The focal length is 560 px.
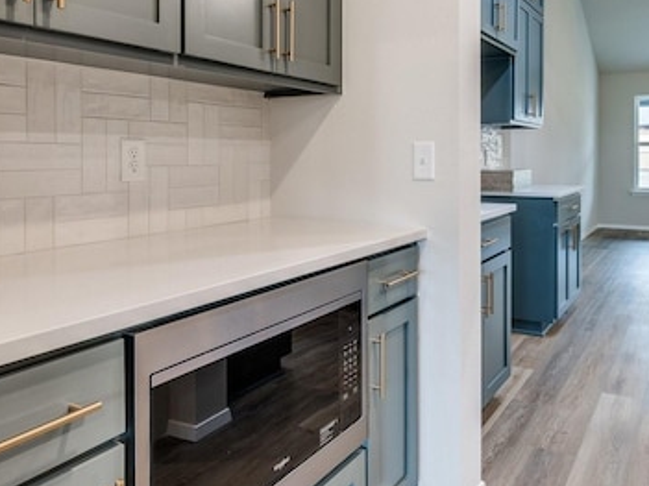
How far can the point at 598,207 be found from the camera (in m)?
8.46

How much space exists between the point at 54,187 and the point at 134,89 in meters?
0.36

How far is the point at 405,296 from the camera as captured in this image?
1765mm

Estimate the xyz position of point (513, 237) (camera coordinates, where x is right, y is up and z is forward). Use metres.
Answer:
(1.25, 0.04, 3.58)

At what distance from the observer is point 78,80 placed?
1546mm

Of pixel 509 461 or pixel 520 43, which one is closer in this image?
pixel 509 461

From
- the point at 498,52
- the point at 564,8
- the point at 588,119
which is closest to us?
the point at 498,52

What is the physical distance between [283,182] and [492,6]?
4.76 ft

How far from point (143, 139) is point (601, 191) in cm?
842

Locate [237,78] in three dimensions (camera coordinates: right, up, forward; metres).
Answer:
(-0.26, 0.50, 1.68)

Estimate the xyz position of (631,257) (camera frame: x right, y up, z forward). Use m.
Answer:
(3.62, -0.18, 6.23)

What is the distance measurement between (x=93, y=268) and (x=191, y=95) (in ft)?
2.53

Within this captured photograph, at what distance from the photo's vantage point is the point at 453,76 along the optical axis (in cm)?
166

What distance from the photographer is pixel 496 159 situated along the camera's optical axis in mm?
4335

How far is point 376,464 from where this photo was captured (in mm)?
1693

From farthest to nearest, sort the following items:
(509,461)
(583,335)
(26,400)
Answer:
1. (583,335)
2. (509,461)
3. (26,400)

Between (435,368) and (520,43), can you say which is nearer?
(435,368)

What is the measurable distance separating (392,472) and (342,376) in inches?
17.4

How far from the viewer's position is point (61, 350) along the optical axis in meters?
0.91

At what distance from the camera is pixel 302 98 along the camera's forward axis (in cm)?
202

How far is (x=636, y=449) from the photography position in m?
2.23

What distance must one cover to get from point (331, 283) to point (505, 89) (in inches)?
86.1

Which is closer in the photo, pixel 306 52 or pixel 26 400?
pixel 26 400
